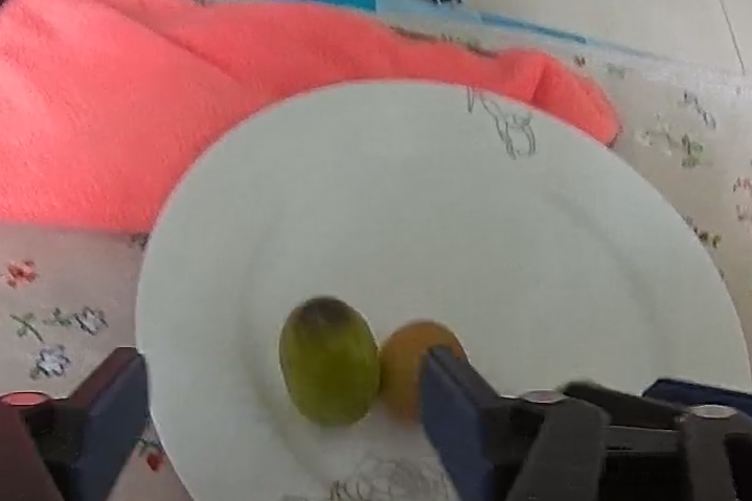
Operator: Against the green fruit at (329, 357), is the coral-pink towel at (86, 88) down or up in the picture?
Robot: Up
Operator: Give the horizontal direction the coral-pink towel at (86, 88) has to move in to be centred in the image.
Robot: Right
Operator: Do you think the green fruit at (329, 357) is too wide for the gripper fingers if they open to 52 mm?
Robot: No
Operator: Relative to the coral-pink towel at (86, 88), which way is the plate at (457, 205) in the photo: right or left?
Robot: Right
Operator: Moving the green fruit at (329, 357) toward the plate at (457, 205): is that a move to the left or to the right in this view?
Robot: Right
Operator: To bring the coral-pink towel at (86, 88) over to the plate at (457, 205), does the robot need to move it down or up in the image?
Robot: Down
